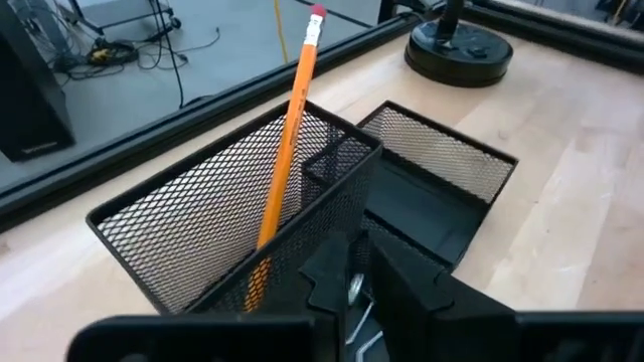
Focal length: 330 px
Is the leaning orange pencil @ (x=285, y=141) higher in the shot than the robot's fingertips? Yes.
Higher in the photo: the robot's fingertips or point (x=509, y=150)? In the photo, point (x=509, y=150) appears higher than the robot's fingertips.
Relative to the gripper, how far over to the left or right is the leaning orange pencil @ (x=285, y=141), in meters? 0.029 meters left or so.
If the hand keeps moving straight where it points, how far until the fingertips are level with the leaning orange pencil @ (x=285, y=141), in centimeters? Roughly 5.8 centimeters.
